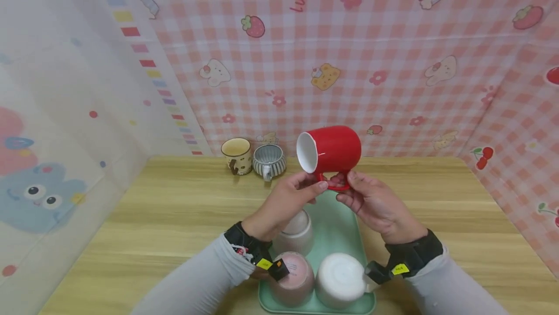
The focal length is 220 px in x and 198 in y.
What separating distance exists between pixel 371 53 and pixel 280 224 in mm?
419

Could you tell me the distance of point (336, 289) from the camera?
342 mm

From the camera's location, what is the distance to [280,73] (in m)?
0.50

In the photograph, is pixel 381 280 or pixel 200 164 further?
pixel 200 164

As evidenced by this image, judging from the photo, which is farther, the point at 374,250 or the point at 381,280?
the point at 374,250

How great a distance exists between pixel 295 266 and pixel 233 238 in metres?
0.13

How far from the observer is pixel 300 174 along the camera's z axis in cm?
39.2

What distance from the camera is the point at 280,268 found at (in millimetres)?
331

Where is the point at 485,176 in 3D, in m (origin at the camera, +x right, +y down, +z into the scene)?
(0.533, 0.054, 0.571)

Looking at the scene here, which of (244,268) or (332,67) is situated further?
(332,67)

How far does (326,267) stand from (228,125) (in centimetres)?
46.9

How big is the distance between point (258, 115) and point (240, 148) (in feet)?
0.36

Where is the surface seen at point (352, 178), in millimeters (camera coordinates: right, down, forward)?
(125, 40, 385)

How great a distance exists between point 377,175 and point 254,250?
0.49m

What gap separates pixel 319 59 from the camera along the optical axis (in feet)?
1.57

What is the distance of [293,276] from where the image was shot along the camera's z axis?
14.29 inches

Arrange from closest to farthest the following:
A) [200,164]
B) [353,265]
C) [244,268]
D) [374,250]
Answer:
[244,268]
[353,265]
[374,250]
[200,164]

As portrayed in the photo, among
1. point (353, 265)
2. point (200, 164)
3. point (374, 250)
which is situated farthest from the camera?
point (200, 164)

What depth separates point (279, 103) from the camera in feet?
1.82

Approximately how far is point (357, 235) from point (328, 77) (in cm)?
41.0

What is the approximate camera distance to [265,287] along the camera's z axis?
1.410ft

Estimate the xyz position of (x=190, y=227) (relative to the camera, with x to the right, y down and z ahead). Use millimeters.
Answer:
(-223, 190, 534)

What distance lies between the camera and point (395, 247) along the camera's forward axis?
0.33 metres
